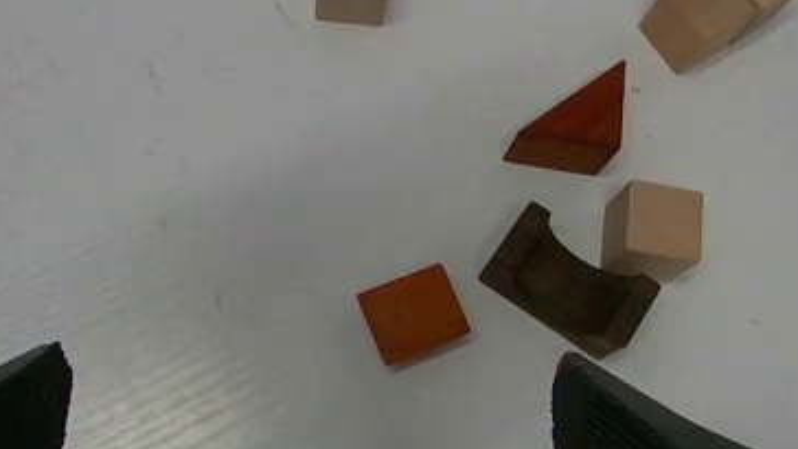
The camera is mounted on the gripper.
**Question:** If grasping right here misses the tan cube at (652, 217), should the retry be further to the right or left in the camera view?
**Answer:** right

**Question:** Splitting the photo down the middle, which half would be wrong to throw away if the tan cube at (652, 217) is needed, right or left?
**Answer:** right

